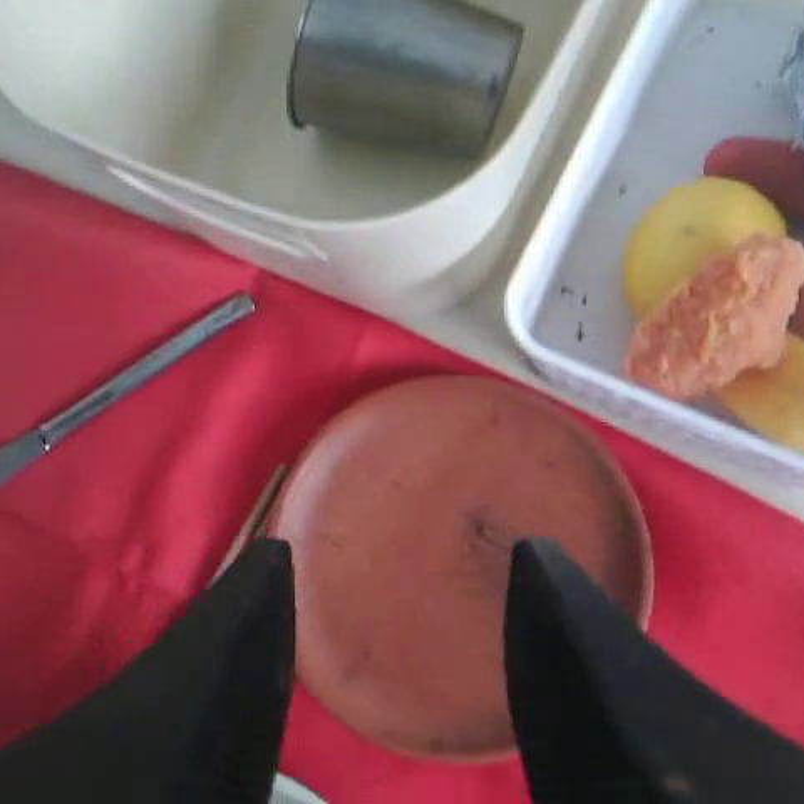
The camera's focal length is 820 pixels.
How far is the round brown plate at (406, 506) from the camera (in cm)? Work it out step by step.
Actual size: about 14.5 cm
Opposite edges: (309, 689), (585, 431)
Size in the image = sqrt((585 - 309)^2 + (689 - 431)^2) = 378 px
Distance = focal length * actual size / size in the image = 820 * 14.5 / 378 = 31.5 cm
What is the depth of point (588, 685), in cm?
8.0
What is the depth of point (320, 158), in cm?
37.7
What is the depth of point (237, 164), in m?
0.381
